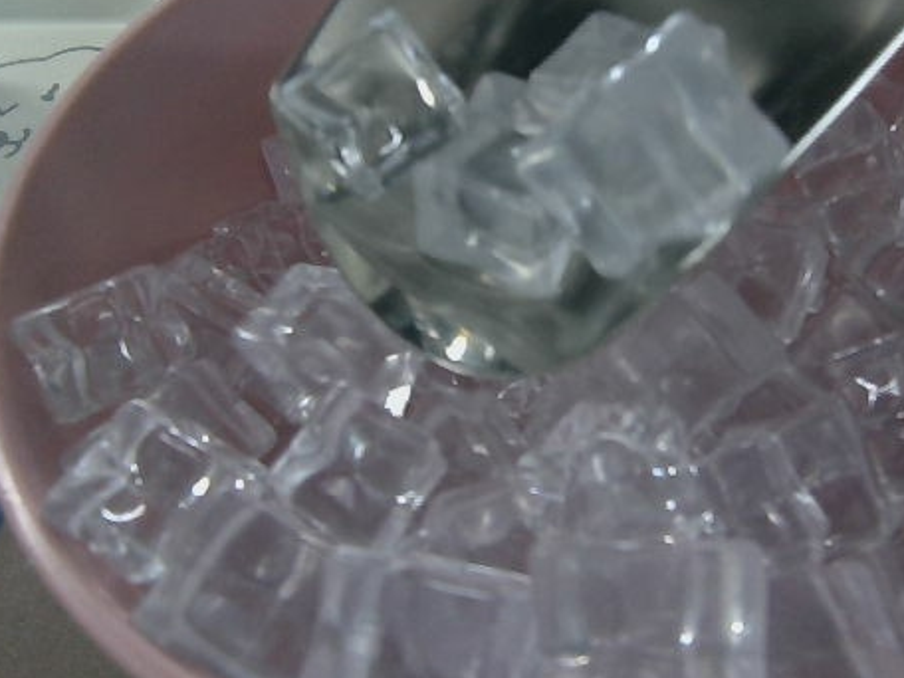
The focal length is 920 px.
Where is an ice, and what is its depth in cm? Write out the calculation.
Position in the image: (365, 113)
Opposite edges: (302, 158), (435, 64)
Apparent size = sqrt((435 - 302)**2 + (158 - 64)**2) = 163 px
Physical size ~ 2.5 cm
Depth = focal length * physical size / apparent size = 920 * 2.5 / 163 = 14.1 cm
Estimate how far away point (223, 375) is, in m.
0.173
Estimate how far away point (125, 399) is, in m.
0.157
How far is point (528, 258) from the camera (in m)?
0.138
